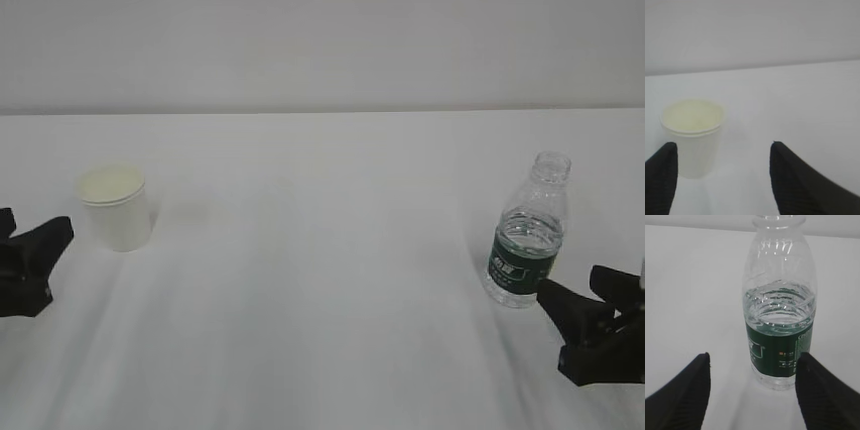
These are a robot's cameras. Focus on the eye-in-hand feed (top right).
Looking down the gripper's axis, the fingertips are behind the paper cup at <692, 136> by 10 cm.
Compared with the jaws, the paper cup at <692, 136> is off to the left.
